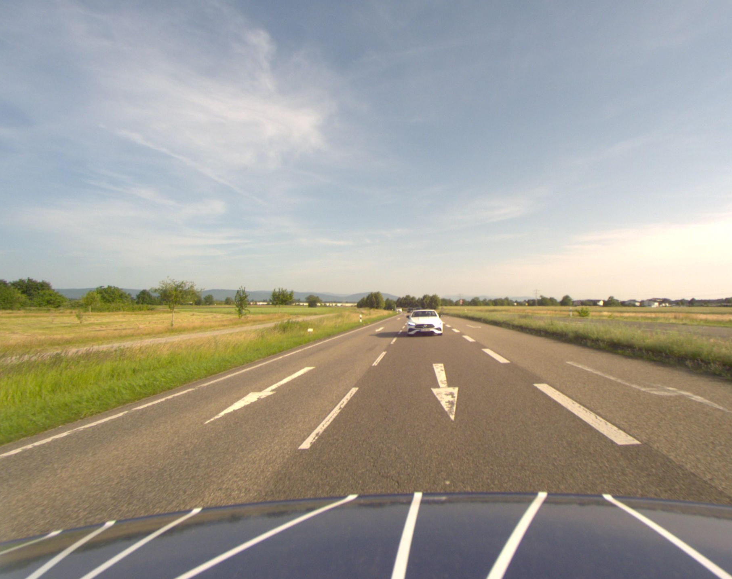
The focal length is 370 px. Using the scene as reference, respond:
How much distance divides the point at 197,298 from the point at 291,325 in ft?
46.5

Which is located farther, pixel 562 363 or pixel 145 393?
pixel 562 363

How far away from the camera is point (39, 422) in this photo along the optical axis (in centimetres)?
633

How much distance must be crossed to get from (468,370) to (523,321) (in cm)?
1524

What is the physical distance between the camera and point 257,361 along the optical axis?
12797mm

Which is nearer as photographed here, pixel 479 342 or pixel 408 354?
pixel 408 354

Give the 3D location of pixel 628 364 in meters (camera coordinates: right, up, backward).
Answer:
(6.82, -1.92, -8.57)

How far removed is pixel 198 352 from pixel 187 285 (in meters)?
22.8

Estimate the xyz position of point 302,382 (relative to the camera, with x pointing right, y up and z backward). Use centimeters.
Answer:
(-141, -221, -886)

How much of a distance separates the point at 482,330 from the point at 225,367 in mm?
15968

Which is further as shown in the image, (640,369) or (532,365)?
(532,365)

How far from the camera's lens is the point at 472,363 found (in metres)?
10.2

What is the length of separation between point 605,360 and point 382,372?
6.11 m

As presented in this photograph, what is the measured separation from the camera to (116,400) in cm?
750

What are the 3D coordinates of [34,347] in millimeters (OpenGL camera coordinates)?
(-17314, -3171, -22249)

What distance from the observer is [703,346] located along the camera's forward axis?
7.74 meters

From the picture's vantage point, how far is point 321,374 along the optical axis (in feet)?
32.0

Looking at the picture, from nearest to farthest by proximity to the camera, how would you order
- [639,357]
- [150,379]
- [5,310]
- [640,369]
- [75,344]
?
[640,369] < [639,357] < [150,379] < [75,344] < [5,310]

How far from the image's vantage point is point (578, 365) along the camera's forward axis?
871 centimetres

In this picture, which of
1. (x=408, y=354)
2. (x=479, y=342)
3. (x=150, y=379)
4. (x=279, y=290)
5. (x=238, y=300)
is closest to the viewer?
(x=150, y=379)

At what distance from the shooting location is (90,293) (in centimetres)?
7915

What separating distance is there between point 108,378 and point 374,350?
8.11 metres

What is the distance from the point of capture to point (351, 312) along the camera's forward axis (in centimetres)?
6237
